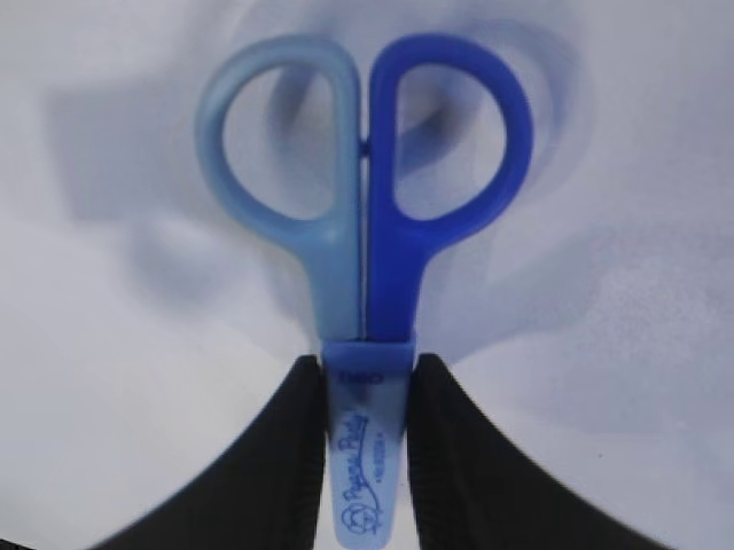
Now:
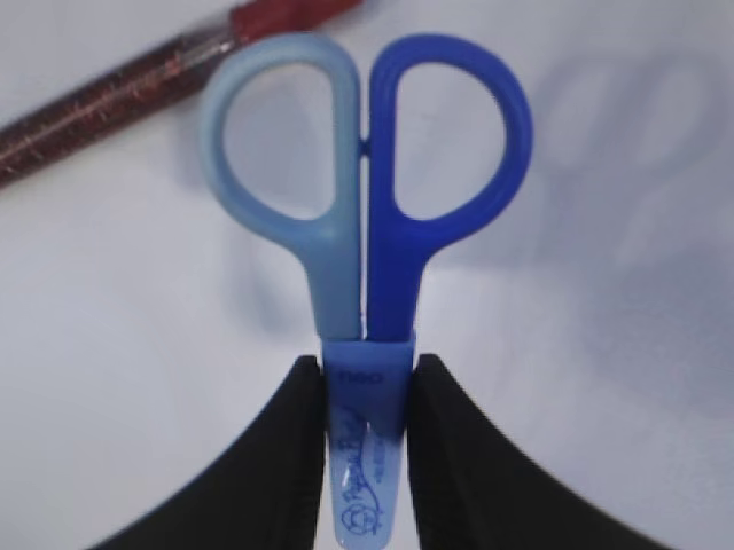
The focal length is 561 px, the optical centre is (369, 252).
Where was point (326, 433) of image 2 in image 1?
on the gripper
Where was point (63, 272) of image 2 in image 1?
out of view
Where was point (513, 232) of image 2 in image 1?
[594, 132]
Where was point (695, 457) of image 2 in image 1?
out of view
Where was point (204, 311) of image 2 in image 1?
[107, 256]
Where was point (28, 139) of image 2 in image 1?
out of view
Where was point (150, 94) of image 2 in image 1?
out of view
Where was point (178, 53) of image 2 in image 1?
out of view
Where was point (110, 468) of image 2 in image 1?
[25, 445]
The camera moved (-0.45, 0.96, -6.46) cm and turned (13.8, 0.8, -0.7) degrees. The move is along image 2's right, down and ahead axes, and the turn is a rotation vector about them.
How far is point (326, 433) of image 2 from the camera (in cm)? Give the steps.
In image 1: it moves with the camera, so can't triangulate
Depth ≈ 11.4 cm
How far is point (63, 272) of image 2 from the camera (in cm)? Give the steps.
In image 1: out of view, so can't triangulate
Depth ≈ 17.9 cm
